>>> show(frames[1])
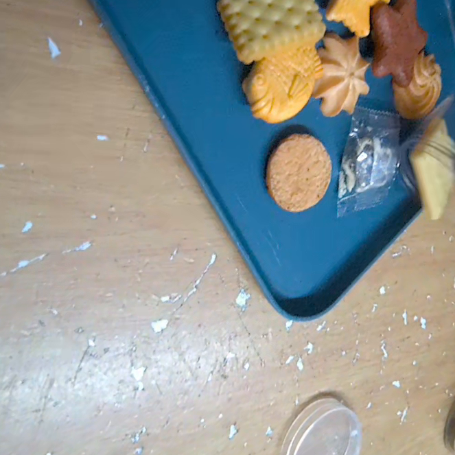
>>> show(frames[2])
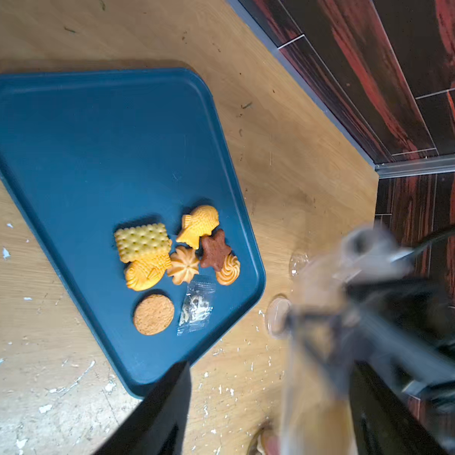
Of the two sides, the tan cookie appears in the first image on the right.
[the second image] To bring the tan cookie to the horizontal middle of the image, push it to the right.
